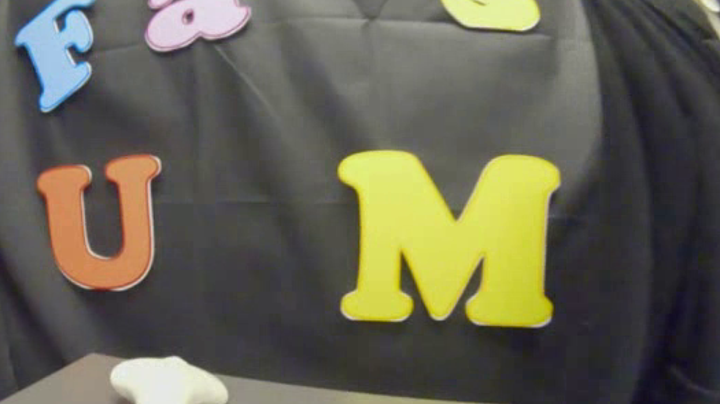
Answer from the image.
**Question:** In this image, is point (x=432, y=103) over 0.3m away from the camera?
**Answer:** yep

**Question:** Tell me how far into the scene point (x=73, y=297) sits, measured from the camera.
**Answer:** 0.724m

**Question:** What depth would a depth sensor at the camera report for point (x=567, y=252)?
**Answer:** 0.664m

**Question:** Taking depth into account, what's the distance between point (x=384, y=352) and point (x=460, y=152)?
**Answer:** 0.391m

